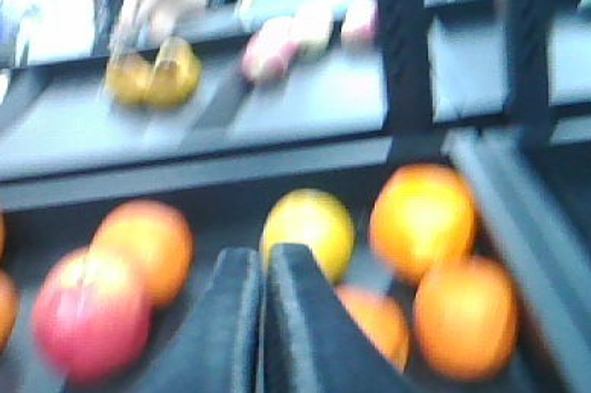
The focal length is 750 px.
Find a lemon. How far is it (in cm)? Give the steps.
Position in the image: (313, 218)
Endpoints: (266, 217), (352, 245)
Size in the image = √((352 − 266)² + (245 − 217)²) = 90 px
Actual size ≈ 8.1 cm
Distance = focal length × actual size ÷ size in the image = 750 × 8.1 ÷ 90 = 67.5 cm
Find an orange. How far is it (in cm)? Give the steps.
Position in the image: (465, 308)
Endpoints: (465, 262), (465, 380)
Size in the image = 380 − 262 = 118 px
Actual size ≈ 8.2 cm
Distance = focal length × actual size ÷ size in the image = 750 × 8.2 ÷ 118 = 52.1 cm
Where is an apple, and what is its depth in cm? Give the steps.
Position in the image: (92, 308)
Endpoints: (37, 343), (145, 285)
Size in the image = √((145 − 37)² + (343 − 285)²) = 123 px
Actual size ≈ 9.5 cm
Distance = focal length × actual size ÷ size in the image = 750 × 9.5 ÷ 123 = 57.9 cm
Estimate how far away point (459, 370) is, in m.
0.535
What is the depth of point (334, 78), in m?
1.369
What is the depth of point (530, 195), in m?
0.661
